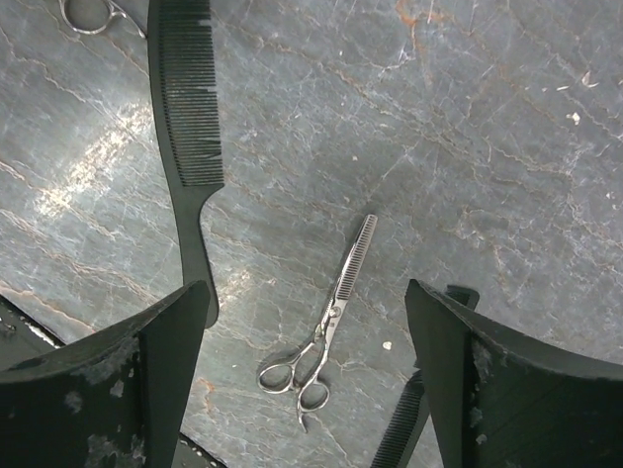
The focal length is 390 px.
[request] Is the separation between the surface at [486, 143] and the camera under 0.4 m? (yes/no)
[reply] Yes
[request] What's the distance between the surface at [124, 36] and the surface at [486, 143] (m)? Just the number.
[reply] 0.229
[request] Estimate the distance from the camera to the surface at [100, 368]. (in m) Just the number.
[reply] 0.073
[request] Need the farther of the surface at [127, 434] and the surface at [124, 36] from the camera.
[reply] surface at [124, 36]
[request] Work out how far the surface at [13, 98] is from the camera's viewpoint. (in m) Just the number.
[reply] 0.212
[request] Tell me how far into the scene the surface at [317, 264] sits, measured from the camera. (in m) Just the number.
[reply] 0.259
[request] Please give distance of the surface at [424, 140] from the surface at [127, 434]. (in m) Just the number.
[reply] 0.227
[request] More than 0.1 m between the camera and the surface at [424, 140]? (yes/no)
[reply] Yes
